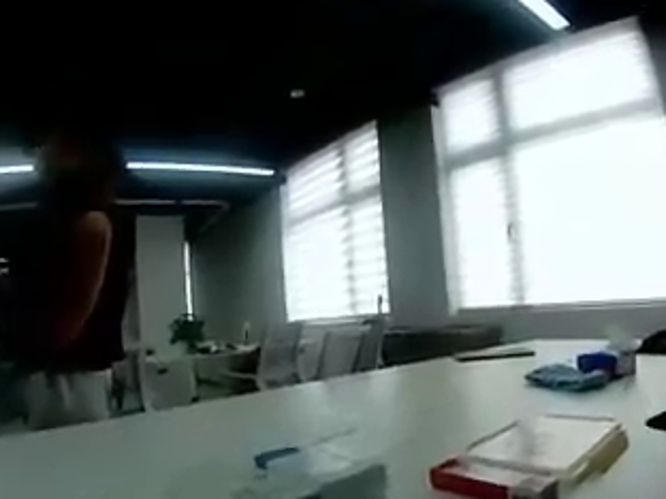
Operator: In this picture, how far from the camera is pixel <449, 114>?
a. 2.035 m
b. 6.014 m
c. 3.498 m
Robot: c. 3.498 m
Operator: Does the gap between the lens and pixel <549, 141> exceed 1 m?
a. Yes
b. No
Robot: a. Yes
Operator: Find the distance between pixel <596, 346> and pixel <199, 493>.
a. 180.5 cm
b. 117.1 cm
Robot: a. 180.5 cm
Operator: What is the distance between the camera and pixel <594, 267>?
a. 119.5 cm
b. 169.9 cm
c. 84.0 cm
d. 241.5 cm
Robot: d. 241.5 cm
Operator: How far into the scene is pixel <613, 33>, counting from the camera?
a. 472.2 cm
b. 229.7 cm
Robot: b. 229.7 cm
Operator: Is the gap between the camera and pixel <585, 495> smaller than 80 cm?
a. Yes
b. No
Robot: a. Yes
